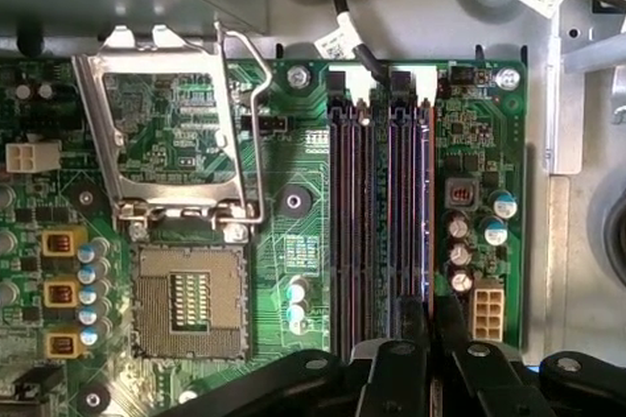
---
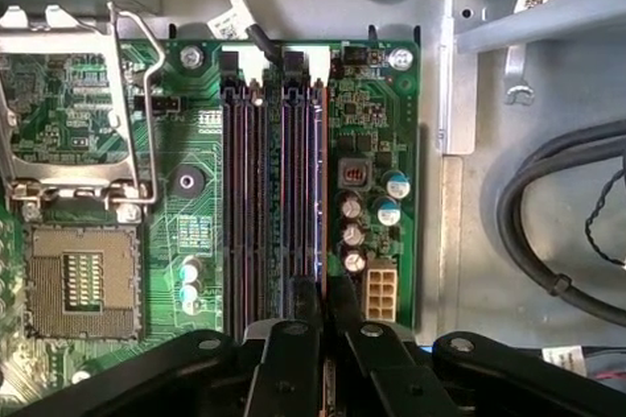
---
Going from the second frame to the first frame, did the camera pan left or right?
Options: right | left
left
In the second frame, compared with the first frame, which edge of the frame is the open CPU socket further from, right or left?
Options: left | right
right
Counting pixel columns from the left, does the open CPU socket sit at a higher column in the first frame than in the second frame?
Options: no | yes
yes
